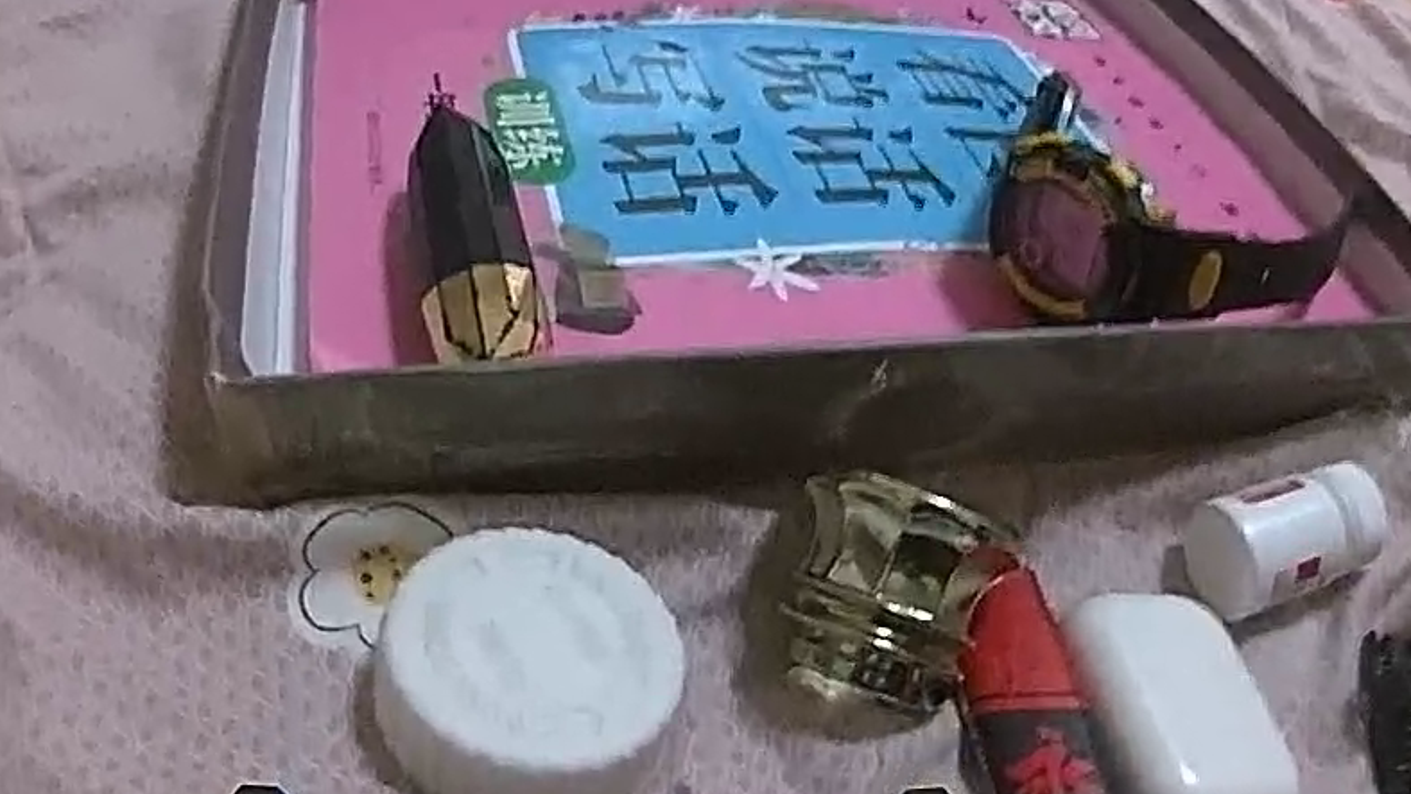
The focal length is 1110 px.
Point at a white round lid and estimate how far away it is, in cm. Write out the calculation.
Location: (533, 680)
Edge pixels: (380, 625), (672, 736)
Span in pixels = sqrt((672 - 380)**2 + (736 - 625)**2) = 312 px
Physical span ~ 4.9 cm
Depth = focal length * physical span / span in pixels = 1110 * 4.9 / 312 = 17.4 cm
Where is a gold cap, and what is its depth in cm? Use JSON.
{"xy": [882, 588], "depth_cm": 18.3}
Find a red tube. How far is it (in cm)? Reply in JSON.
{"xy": [1042, 753], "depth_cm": 18.2}
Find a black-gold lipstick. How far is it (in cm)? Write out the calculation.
Location: (470, 258)
Edge pixels: (414, 237), (519, 205)
Span in pixels = sqrt((519 - 414)**2 + (237 - 205)**2) = 110 px
Physical span ~ 2.2 cm
Depth = focal length * physical span / span in pixels = 1110 * 2.2 / 110 = 22.2 cm
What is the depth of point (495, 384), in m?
0.182
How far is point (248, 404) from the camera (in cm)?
17.8
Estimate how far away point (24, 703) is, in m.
0.166
